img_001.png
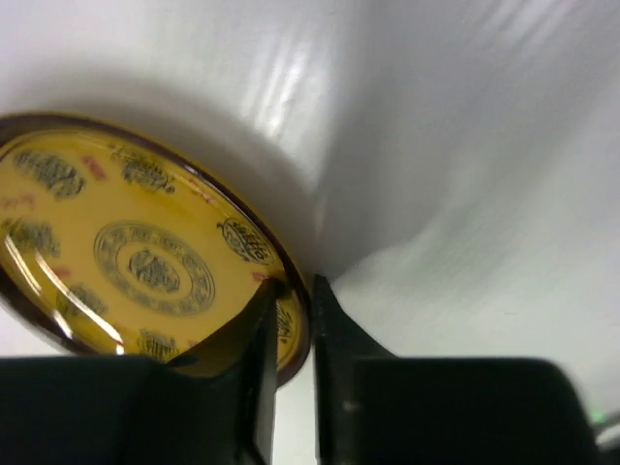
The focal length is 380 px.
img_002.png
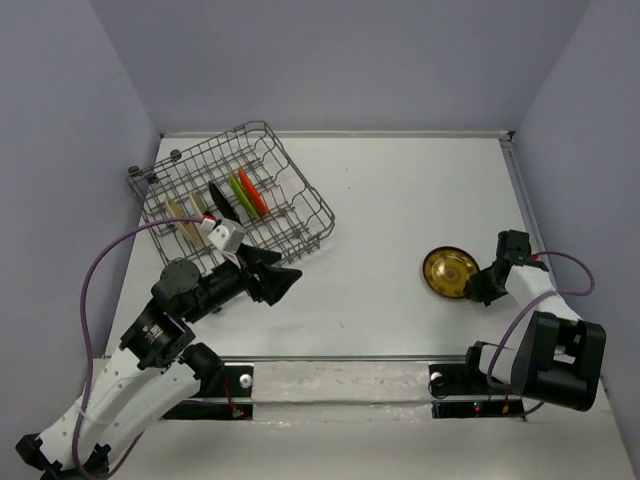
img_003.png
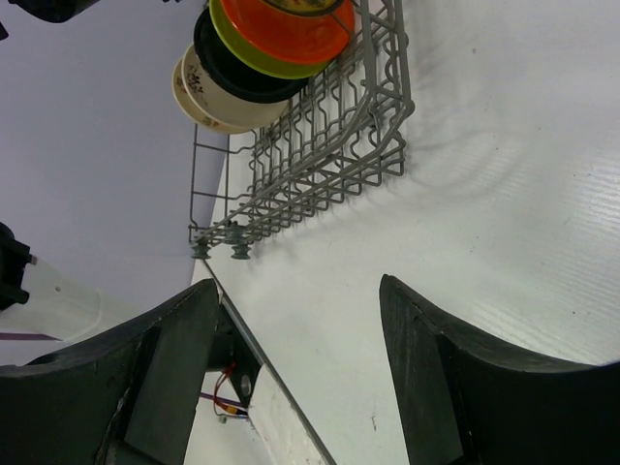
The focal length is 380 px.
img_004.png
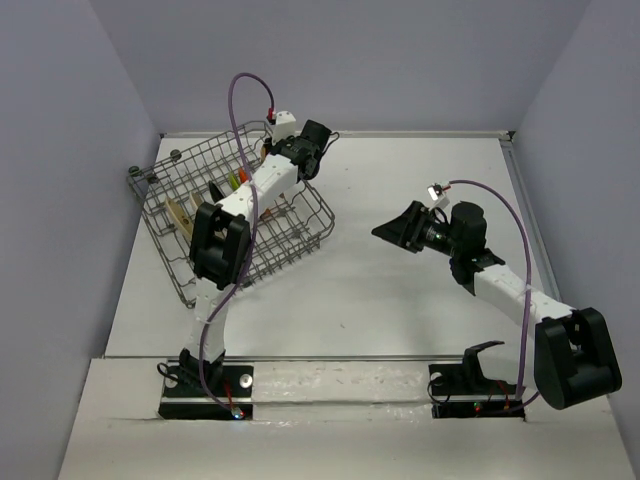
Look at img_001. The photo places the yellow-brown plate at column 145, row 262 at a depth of 15 centimetres.
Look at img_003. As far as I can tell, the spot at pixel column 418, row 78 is 33 centimetres from the camera.
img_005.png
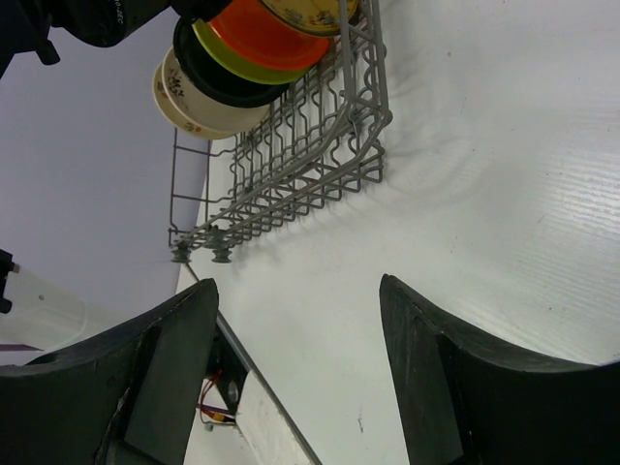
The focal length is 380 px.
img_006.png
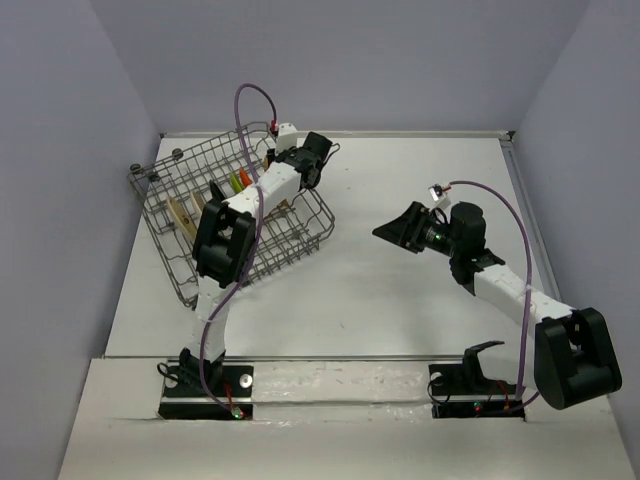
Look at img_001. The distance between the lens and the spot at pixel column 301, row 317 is 15 centimetres.
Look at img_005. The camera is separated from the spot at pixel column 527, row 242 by 23 centimetres.
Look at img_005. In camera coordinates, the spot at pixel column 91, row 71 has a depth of 64 centimetres.
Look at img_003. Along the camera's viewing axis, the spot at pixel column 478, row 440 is 6 centimetres out.
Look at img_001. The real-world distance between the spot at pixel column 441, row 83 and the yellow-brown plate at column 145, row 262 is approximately 12 centimetres.
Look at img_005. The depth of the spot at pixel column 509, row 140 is 25 centimetres.
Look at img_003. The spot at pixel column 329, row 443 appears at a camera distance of 37 centimetres.
